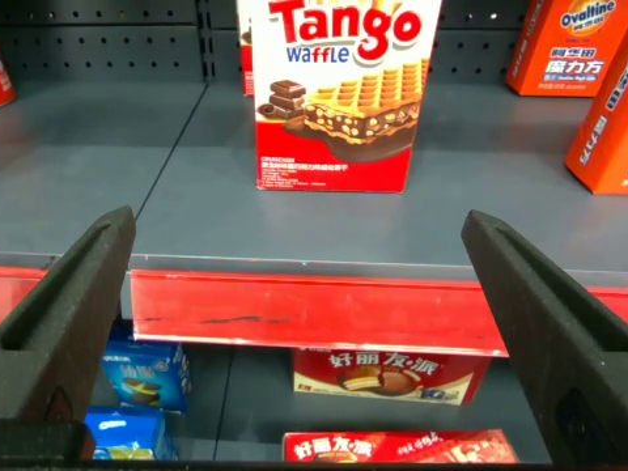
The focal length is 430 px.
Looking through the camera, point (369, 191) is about 0.288 meters away.
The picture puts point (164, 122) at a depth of 0.366 meters.
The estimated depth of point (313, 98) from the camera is 0.250 meters.
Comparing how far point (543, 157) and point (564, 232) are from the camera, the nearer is point (564, 232).
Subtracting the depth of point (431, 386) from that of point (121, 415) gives -0.153 meters.
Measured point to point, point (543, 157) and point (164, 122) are 0.304 meters apart.
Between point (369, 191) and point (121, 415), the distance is 0.371 meters.
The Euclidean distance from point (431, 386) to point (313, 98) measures 0.481 meters.
